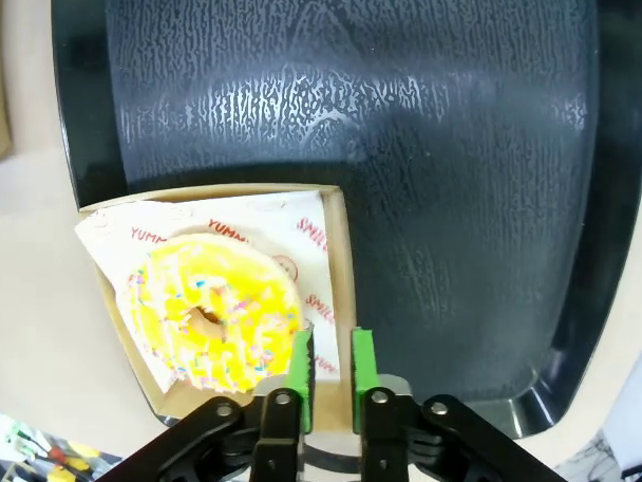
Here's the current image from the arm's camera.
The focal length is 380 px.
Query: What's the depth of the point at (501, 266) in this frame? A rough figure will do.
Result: roughly 19 cm
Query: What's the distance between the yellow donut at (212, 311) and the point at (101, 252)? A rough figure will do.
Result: roughly 6 cm
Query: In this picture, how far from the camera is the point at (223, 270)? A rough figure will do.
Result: roughly 16 cm
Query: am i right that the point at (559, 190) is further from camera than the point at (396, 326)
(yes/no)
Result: no
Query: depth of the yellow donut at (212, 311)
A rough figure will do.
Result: roughly 17 cm
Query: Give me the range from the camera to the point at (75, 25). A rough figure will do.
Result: roughly 14 cm
